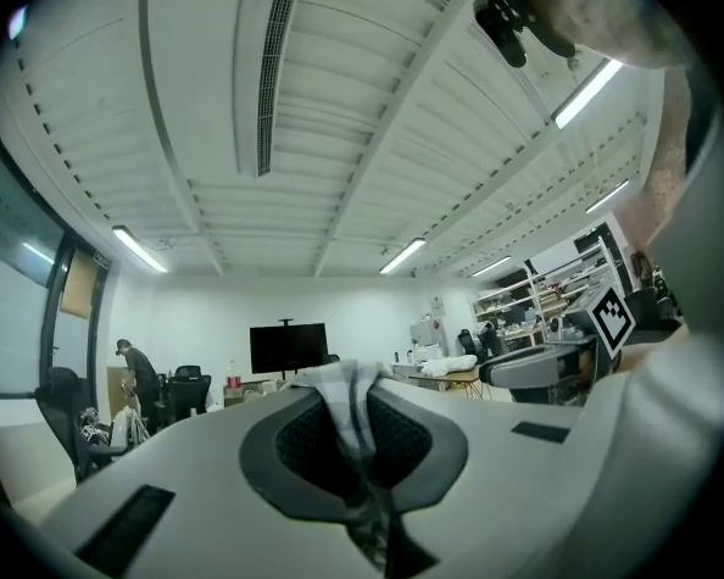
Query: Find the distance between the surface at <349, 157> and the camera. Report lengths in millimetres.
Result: 1561 mm.
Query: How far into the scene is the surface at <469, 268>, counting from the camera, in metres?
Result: 5.778 m.
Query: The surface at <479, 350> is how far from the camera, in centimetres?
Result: 455.4 cm.
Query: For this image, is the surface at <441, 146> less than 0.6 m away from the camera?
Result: Nope.
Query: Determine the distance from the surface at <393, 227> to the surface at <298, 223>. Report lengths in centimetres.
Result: 151.5 cm.
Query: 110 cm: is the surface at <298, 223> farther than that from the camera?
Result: Yep.
